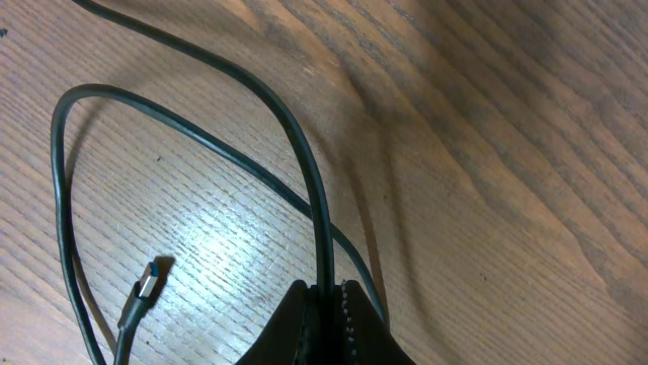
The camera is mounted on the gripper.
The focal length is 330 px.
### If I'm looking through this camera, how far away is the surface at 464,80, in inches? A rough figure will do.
Approximately 6 in.

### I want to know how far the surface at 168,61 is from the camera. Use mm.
It's roughly 156 mm from the lens.

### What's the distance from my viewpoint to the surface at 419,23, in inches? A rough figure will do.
Estimated at 6 in.

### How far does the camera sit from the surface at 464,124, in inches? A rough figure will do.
The depth is 6 in.

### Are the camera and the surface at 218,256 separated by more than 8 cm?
Yes.

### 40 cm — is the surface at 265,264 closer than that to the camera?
Yes.

